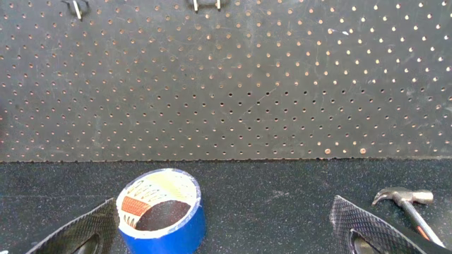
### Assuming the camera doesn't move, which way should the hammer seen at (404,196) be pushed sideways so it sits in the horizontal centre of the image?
Left.

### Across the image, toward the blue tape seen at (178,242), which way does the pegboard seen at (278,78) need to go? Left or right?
Left.

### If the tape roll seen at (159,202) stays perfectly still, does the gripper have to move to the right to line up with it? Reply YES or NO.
NO.

